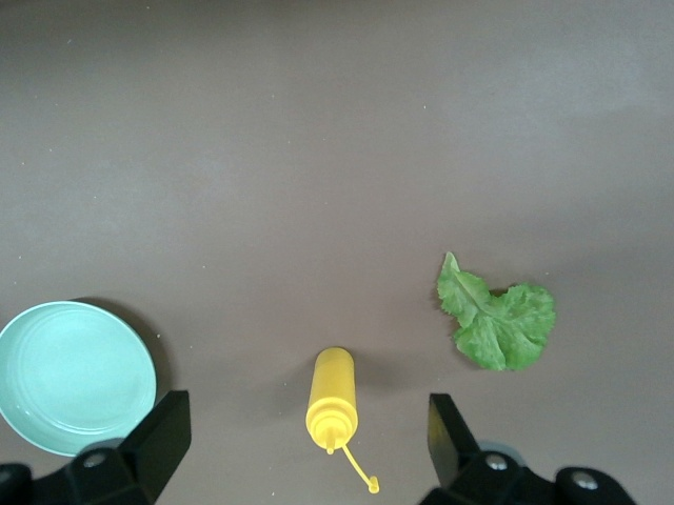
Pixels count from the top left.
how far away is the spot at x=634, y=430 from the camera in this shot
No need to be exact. 20 inches
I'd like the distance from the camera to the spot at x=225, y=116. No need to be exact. 18 inches
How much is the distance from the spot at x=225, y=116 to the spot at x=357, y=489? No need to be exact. 20 inches
